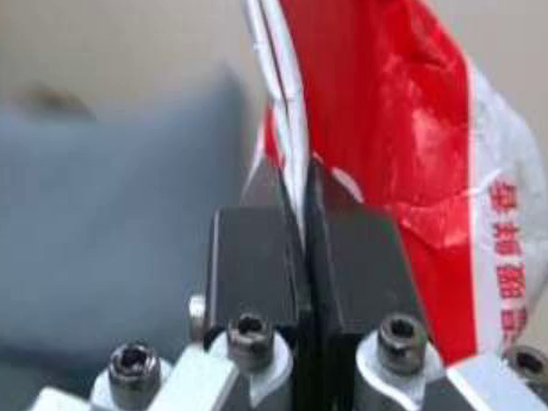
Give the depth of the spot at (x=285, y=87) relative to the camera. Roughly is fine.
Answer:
Approx. 13 cm.
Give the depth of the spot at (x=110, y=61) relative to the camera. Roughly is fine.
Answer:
Approx. 119 cm.
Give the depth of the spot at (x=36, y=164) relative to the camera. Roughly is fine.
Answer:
Approx. 103 cm.
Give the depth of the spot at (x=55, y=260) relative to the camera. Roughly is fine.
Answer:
Approx. 96 cm.
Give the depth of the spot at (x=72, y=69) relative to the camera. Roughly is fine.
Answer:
Approx. 128 cm.
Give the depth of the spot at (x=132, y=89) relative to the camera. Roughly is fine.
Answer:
Approx. 116 cm.
